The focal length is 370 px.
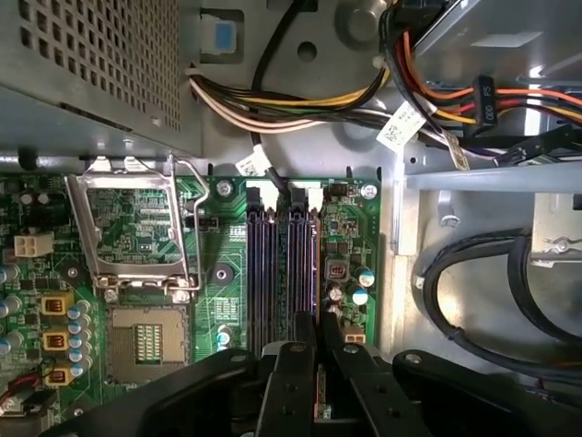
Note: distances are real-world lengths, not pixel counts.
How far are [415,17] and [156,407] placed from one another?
0.139 meters

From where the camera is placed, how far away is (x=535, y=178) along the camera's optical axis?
0.090 meters

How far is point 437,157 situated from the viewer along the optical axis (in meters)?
0.185

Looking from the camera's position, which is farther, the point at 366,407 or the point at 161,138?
the point at 161,138

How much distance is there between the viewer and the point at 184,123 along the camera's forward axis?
0.153m

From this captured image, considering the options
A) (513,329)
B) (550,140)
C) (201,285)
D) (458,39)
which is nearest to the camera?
(550,140)

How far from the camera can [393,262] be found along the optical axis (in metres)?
0.198

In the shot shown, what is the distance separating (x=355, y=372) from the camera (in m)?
0.099

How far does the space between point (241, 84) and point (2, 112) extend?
12.8cm

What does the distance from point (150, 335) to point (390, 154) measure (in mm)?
155

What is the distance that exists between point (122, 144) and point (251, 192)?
0.213ft

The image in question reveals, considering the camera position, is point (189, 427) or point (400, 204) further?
point (400, 204)

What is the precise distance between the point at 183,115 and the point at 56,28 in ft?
0.288

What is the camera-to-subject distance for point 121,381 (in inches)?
7.30

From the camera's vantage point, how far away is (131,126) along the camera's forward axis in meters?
0.098

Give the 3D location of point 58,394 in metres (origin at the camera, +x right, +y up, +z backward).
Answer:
(-0.120, -0.091, -0.185)

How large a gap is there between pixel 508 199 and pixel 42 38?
211 mm

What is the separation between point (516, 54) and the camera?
137 millimetres

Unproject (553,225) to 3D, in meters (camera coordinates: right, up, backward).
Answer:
(0.105, -0.003, -0.144)

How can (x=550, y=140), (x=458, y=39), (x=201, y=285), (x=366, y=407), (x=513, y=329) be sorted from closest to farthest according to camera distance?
(x=366, y=407), (x=550, y=140), (x=458, y=39), (x=201, y=285), (x=513, y=329)

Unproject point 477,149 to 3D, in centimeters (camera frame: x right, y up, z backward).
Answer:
(8.5, 3.1, -16.4)

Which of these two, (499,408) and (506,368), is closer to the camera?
(499,408)

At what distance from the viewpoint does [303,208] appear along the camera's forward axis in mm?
164
